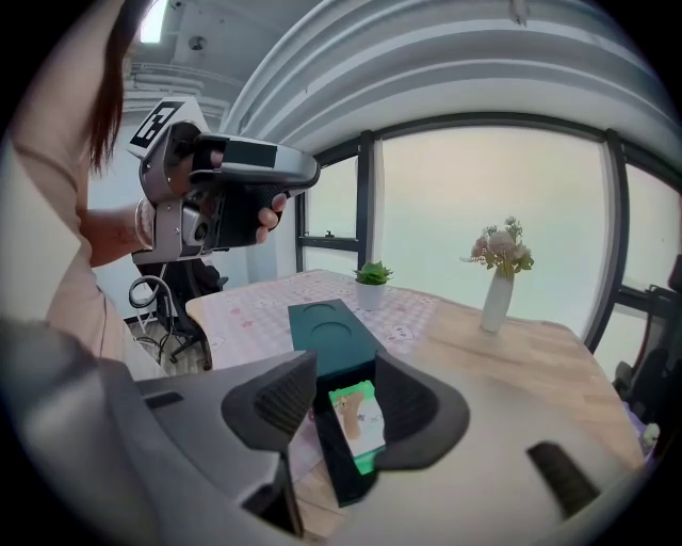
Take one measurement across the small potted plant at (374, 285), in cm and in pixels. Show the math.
Physical size ≈ 9.4 cm
Endpoints: (356, 287), (385, 285)
Apparent size = √((385 − 356)² + (287 − 285)²) = 29 px
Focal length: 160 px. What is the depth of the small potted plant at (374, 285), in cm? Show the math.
Distance from the camera = focal length × physical size / apparent size = 160 × 9.4 / 29 = 51.9 cm
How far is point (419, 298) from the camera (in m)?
0.652
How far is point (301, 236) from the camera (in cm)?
181.3
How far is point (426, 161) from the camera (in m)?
0.884
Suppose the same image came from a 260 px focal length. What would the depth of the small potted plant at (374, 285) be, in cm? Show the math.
Distance from the camera = focal length × physical size / apparent size = 260 × 9.4 / 29 = 84.3 cm
